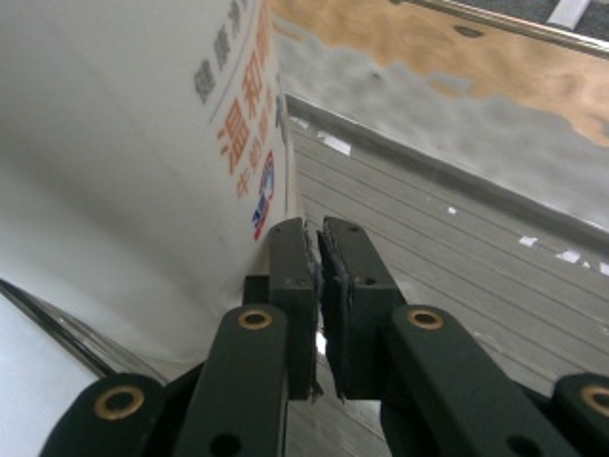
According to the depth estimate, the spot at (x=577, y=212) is 7.1 inches from the camera.
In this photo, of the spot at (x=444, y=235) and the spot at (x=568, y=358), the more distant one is the spot at (x=444, y=235).
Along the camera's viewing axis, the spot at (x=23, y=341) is 6.8 inches out.
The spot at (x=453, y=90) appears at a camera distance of 6.5 inches.
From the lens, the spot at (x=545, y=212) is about 7.3 inches away.
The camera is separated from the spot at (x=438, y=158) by 7.9 inches.
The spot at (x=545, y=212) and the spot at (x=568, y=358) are 2.4 inches apart.
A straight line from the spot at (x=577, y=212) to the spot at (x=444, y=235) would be 2.2 inches long.
